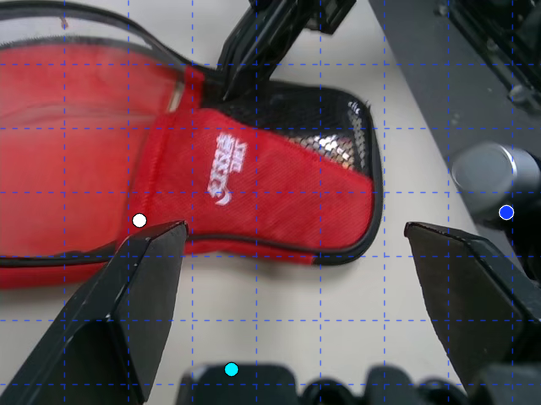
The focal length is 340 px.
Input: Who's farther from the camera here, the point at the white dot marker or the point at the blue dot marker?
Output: the point at the blue dot marker
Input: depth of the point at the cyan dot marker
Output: 5.4cm
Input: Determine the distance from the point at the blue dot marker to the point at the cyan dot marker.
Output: 37.3cm
